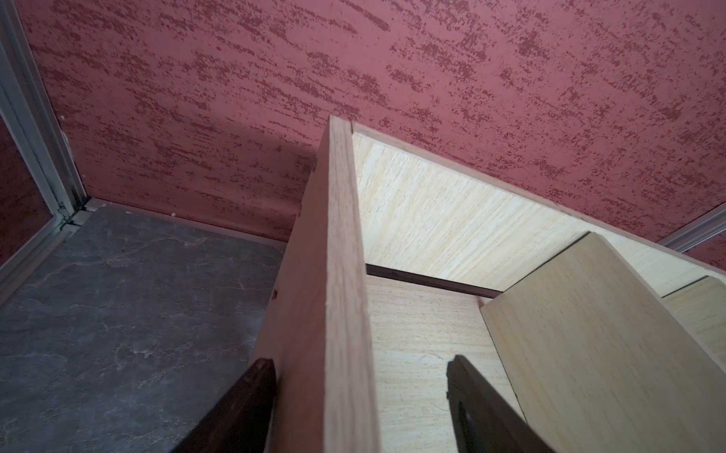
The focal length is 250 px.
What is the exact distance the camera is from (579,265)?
0.184 meters

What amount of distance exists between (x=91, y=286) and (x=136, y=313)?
68 mm

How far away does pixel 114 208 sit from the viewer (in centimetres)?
42.2

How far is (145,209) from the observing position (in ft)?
1.481

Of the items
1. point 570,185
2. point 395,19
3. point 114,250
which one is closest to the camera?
point 395,19

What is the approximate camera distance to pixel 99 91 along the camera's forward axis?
33.0 cm

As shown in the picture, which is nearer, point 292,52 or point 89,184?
point 292,52

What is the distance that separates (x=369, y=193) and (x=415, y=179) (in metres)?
0.027

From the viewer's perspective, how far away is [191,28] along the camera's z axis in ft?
0.956

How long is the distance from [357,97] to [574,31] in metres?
0.275

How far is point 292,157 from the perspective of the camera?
1.353 feet

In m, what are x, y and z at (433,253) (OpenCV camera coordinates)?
(0.054, 0.020, 0.189)

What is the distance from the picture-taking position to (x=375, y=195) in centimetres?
14.9

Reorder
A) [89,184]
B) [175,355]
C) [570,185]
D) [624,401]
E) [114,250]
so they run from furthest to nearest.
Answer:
[570,185] → [89,184] → [114,250] → [175,355] → [624,401]

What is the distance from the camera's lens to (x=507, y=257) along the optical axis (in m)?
0.198

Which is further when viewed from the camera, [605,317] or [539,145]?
[539,145]

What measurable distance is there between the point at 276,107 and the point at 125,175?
0.287m

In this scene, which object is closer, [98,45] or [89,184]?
[98,45]

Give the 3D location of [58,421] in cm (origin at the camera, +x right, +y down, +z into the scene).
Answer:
(-31.0, 19.0, 26.0)

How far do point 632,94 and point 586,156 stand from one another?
0.096 meters

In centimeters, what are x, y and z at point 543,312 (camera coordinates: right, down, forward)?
(14.3, 6.4, 19.9)

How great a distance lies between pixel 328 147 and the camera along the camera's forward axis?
0.112 m

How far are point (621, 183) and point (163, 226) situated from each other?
84.1 cm
